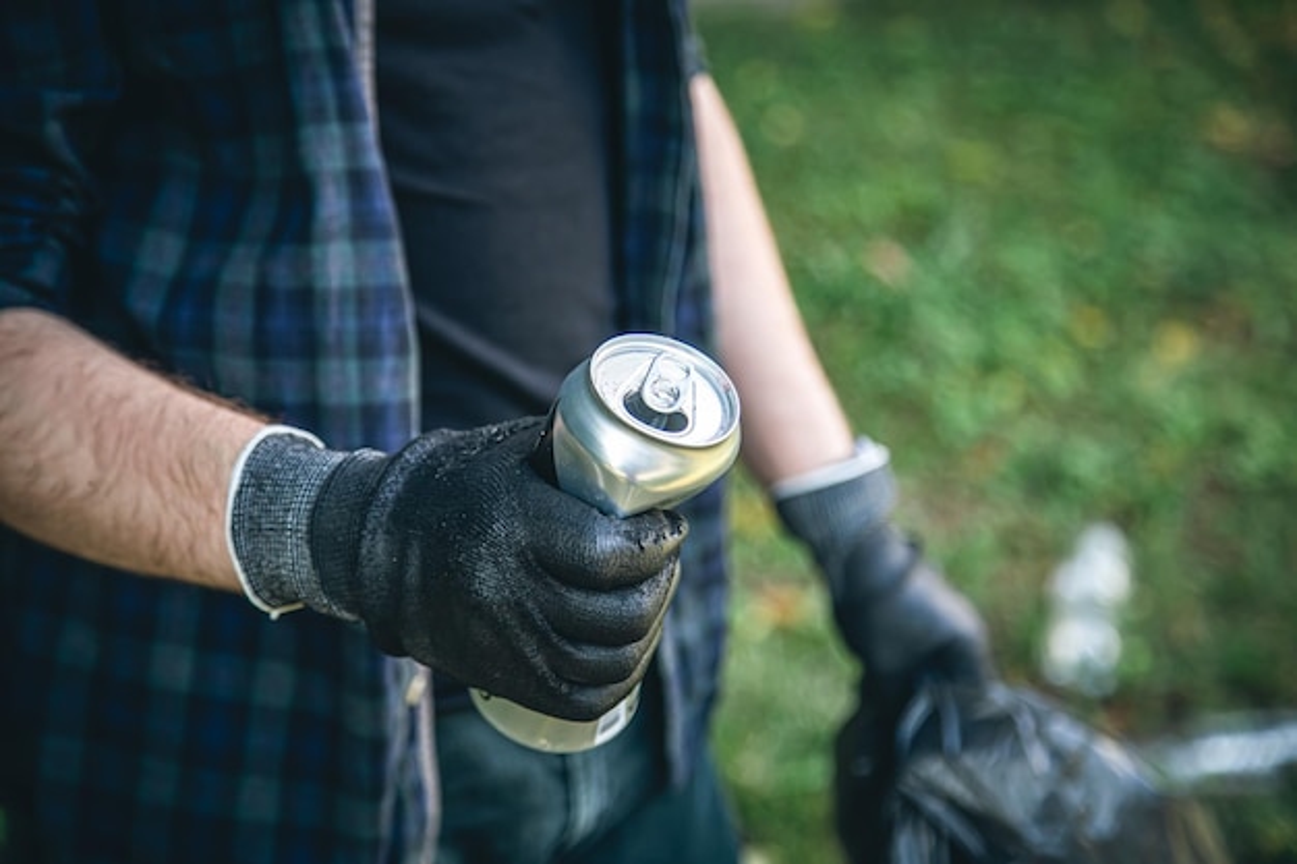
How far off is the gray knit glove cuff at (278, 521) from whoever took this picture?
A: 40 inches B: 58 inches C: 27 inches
C
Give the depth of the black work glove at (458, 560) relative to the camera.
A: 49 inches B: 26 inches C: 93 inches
B
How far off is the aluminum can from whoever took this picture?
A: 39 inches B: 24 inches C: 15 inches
B
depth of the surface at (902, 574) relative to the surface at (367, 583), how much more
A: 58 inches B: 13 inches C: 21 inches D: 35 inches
B
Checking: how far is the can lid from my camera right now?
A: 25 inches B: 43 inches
A
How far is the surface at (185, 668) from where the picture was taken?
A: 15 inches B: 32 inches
B
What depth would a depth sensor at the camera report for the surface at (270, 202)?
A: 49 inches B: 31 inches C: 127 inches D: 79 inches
B
